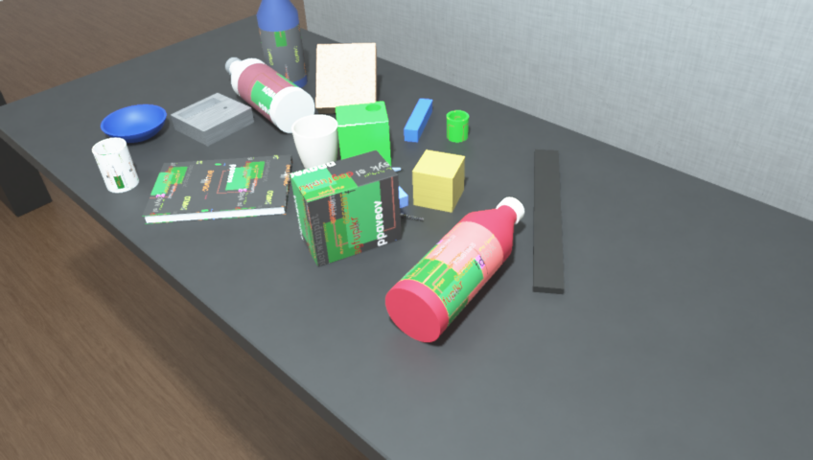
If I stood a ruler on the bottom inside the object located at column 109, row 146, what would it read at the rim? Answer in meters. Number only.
0.051
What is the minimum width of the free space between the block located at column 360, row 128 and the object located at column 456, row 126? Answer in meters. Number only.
0.089
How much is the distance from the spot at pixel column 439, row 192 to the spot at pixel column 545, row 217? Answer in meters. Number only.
0.131
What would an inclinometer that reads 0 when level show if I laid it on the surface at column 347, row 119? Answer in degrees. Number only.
0
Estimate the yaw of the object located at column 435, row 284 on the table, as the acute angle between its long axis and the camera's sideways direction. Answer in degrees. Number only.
55
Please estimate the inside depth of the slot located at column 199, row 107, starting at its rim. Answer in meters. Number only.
0.012
